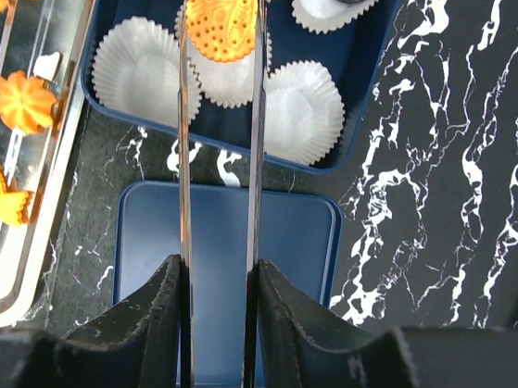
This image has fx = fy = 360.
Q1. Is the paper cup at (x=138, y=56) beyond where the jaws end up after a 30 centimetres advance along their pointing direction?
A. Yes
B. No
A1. B. No

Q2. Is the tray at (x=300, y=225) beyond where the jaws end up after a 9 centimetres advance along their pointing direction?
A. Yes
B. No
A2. A. Yes

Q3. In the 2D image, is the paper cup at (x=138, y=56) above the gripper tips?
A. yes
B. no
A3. A. yes

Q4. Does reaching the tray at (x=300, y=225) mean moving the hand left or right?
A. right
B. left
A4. A. right

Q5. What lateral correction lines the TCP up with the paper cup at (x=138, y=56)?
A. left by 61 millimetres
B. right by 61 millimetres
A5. A. left by 61 millimetres

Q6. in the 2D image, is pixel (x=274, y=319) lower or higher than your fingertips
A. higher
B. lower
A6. B. lower

